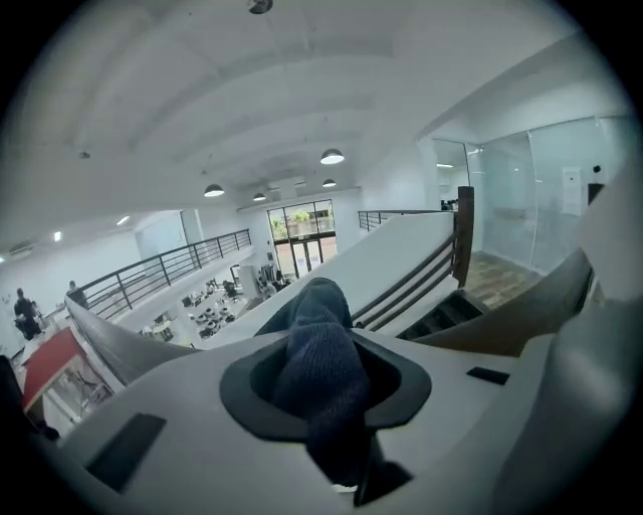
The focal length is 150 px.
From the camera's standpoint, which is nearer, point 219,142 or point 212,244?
point 219,142

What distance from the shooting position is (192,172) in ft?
10.626

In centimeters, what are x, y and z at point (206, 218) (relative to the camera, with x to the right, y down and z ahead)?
(-406.9, -126.9, 452.7)

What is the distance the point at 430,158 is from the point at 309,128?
2.738 m

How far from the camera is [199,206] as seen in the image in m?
4.158

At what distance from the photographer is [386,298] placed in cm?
165.4

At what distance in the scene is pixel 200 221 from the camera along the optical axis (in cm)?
426.1

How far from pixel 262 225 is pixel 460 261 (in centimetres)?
694.1

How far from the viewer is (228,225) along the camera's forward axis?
219.36 inches

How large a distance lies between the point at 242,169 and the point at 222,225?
94.14 inches

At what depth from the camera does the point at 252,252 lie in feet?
21.272

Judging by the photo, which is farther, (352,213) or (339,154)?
(352,213)

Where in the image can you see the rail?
(463, 236)

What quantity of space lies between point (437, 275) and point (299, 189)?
5.814m

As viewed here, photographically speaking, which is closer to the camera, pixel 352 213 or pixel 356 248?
pixel 356 248

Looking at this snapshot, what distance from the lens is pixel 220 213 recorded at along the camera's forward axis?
16.864 ft

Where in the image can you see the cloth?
(319, 367)

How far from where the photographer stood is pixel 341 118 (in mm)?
2766

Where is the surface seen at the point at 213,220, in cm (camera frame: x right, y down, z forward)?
(-399.1, -125.2, 483.2)
